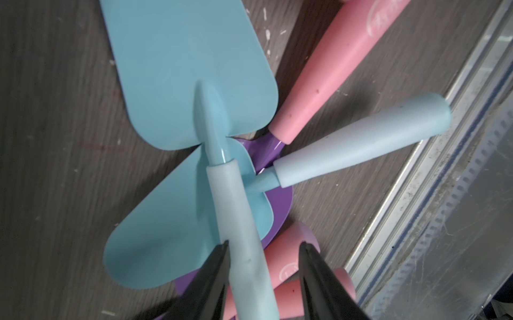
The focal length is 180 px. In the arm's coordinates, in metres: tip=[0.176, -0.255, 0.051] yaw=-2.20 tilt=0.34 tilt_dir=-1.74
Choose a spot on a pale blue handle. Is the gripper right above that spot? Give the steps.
Pale blue handle: at (243, 235)
Going straight down, the gripper lands at: (261, 255)
Gap right in the picture ~ -0.009 m
Gap up in the picture ~ 0.014 m
Picture right, in the arm's axes = (cos(yaw), sin(yaw)) = (cos(-2.20), sin(-2.20)) = (-0.589, -0.808)
Picture up, in the arm's axes = (-sin(yaw), cos(yaw)) = (0.808, -0.589)
Move = gap right * picture right + gap up * picture up = -0.009 * (-0.589, -0.808) + 0.014 * (0.808, -0.589) = (0.017, -0.001) m
Target = tip + move = (0.176, -0.255) + (0.017, -0.001) = (0.193, -0.256) m
Distance to move = sqrt(0.017**2 + (-0.001)**2) = 0.017 m
Lined up (within 0.02 m)? 0.017 < 0.02, so yes
